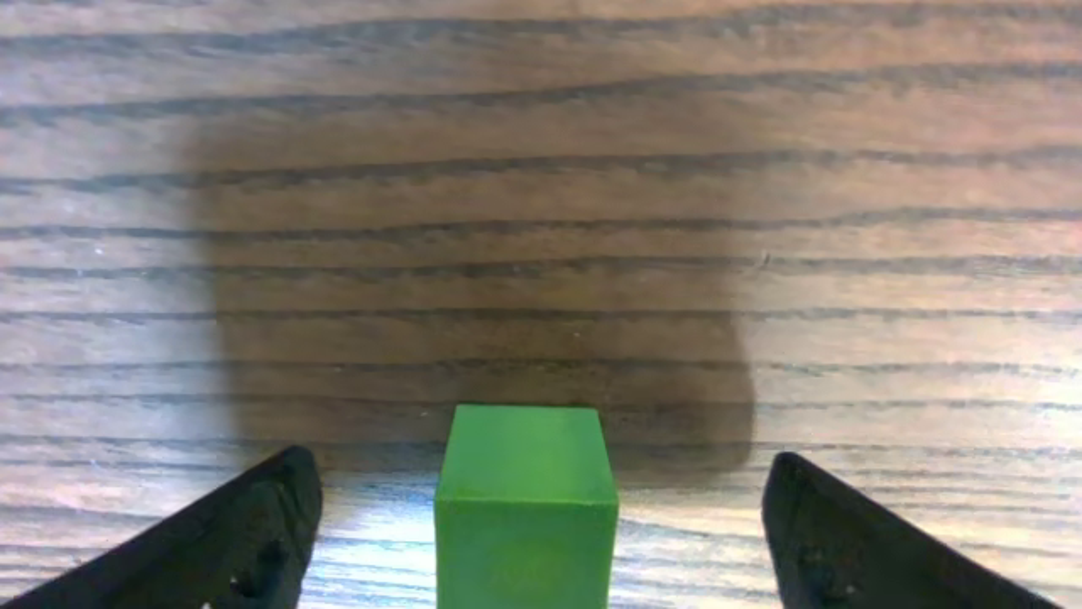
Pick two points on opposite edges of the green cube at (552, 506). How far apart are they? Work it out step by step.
Physical size: about 2.6 cm
Edges: (435, 506), (617, 506)
Apparent size = 617 - 435 = 182 px
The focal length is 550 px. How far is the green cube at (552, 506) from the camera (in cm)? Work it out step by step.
Distance from the camera = focal length * physical size / apparent size = 550 * 2.6 / 182 = 7.9 cm
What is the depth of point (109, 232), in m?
0.09
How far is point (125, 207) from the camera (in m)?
0.09
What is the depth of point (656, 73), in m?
0.09
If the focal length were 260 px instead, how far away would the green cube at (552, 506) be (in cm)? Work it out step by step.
Distance from the camera = focal length * physical size / apparent size = 260 * 2.6 / 182 = 3.7 cm
